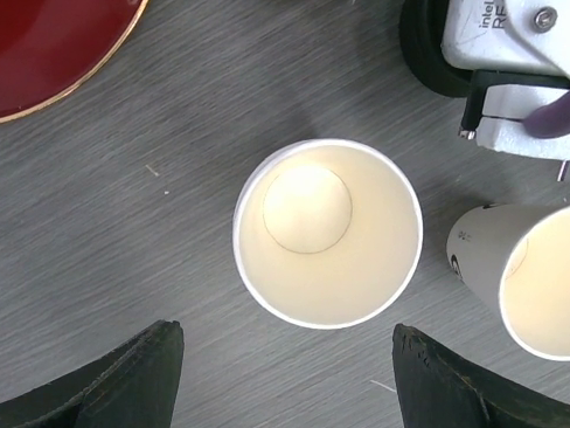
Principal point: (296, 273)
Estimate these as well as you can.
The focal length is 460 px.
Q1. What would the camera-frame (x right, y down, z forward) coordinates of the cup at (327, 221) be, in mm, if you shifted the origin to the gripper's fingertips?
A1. (25, -55, 172)

